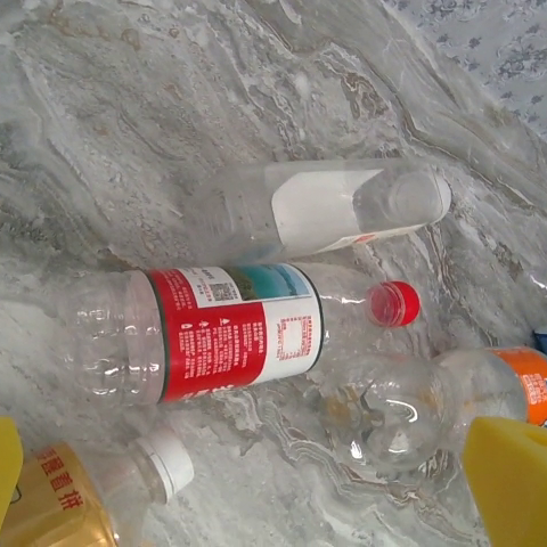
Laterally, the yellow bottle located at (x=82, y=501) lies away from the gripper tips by 5.9 cm to the left.
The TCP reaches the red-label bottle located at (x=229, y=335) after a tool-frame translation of 0.5 cm to the left, 4.7 cm down and 11.1 cm forward.
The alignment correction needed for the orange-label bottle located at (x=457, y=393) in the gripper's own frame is 14.2 cm to the right and 12.3 cm down.
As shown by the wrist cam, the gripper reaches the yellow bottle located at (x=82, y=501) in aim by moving down.
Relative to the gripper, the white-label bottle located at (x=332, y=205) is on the right.
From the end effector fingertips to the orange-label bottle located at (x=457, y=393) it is 24.7 cm.
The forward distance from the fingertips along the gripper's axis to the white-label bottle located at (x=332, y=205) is 19.0 cm.
